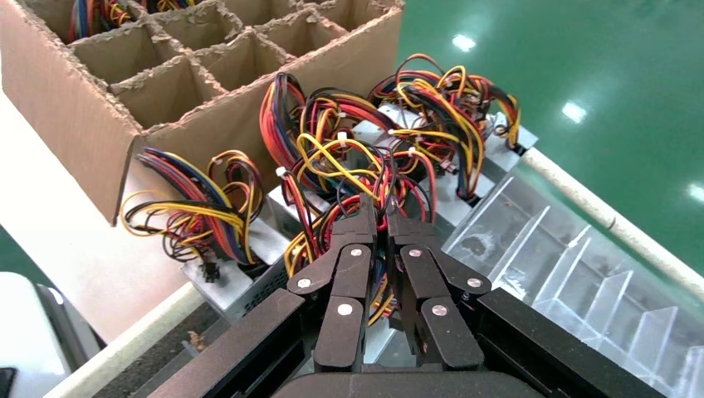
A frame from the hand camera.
### the depth at point (x=588, y=340)?
A) 509 mm
B) 999 mm
A)

### Camera-to-point (x=160, y=264) range?
A) 550 mm
B) 788 mm
A)

### Of point (x=39, y=19) and point (x=223, y=264), which lies nearer to the camera?
A) point (x=223, y=264)
B) point (x=39, y=19)
A)

### What depth does the camera see point (x=464, y=197) at?
A) 409 mm
B) 251 mm
A)

### Ranking point (x=280, y=161) and point (x=657, y=372) by distance from the camera, which comes out farther?
A) point (x=280, y=161)
B) point (x=657, y=372)
B)

### Distance between point (x=588, y=340) and point (x=223, y=264) please
A) 505 mm
B) 353 mm
C) 247 mm
A)

### What distance separates point (x=280, y=161) from point (x=160, y=264)?
A) 323 mm
B) 59 mm
C) 104 mm
D) 183 mm
A)

